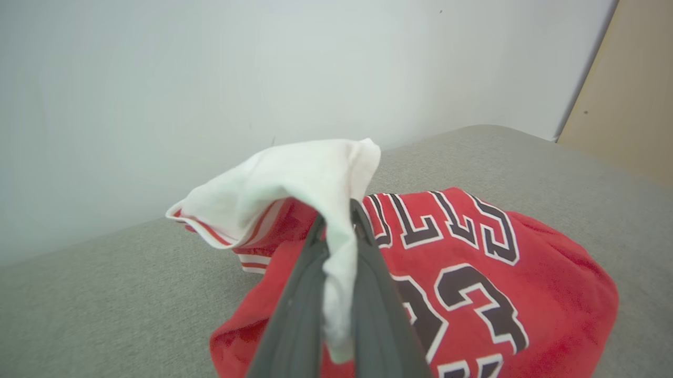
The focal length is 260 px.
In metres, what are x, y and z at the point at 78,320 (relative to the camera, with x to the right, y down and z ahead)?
(-0.177, 0.083, 0.160)

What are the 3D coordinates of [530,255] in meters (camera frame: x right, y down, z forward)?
(0.136, 0.040, 0.173)

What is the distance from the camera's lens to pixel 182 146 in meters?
0.38

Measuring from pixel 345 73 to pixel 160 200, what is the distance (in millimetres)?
386

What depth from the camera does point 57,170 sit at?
1.036ft

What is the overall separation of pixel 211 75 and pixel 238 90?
4.1 cm

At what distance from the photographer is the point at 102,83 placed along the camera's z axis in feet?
0.99

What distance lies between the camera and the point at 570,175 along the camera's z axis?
14.10 inches

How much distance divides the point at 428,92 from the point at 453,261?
20.66 inches

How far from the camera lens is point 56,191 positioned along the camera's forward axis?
0.32 m

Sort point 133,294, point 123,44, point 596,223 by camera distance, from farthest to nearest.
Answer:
point 123,44, point 596,223, point 133,294

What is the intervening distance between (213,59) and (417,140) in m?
0.47

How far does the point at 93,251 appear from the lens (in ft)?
0.70

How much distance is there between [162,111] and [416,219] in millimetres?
375

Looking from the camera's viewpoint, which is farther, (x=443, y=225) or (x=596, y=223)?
(x=596, y=223)

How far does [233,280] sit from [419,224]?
0.14m

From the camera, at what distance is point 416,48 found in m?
0.51

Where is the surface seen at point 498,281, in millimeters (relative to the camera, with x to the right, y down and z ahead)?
(105, 53, 160)

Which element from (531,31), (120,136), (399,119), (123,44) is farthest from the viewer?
(531,31)

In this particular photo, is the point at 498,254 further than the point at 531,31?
No

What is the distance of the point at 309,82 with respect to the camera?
434mm

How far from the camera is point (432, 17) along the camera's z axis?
0.49m

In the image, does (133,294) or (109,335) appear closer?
(109,335)
